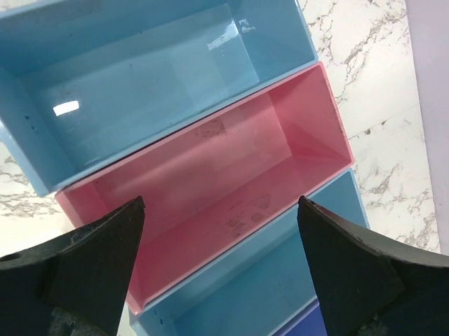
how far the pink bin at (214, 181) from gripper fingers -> 80 millimetres
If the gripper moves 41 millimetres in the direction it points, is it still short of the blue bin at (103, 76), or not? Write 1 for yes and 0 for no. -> 1
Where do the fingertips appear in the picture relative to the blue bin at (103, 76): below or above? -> below
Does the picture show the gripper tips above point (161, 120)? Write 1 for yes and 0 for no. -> 0
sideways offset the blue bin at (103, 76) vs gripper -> left by 81 millimetres
